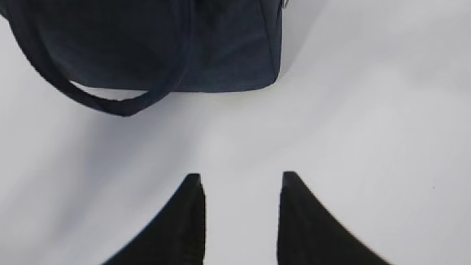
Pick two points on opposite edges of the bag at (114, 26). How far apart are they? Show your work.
Physical size: about 17.4 cm
Opposite edges: (10, 26), (281, 26)
Apparent size = 281 - 10 = 271 px
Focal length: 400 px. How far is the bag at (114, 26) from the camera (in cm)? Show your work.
Depth = focal length * physical size / apparent size = 400 * 17.4 / 271 = 25.7 cm
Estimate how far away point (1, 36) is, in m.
0.484
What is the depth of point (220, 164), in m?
0.395
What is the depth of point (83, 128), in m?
0.428
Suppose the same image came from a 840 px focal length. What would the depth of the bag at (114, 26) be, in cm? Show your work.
Depth = focal length * physical size / apparent size = 840 * 17.4 / 271 = 53.9 cm
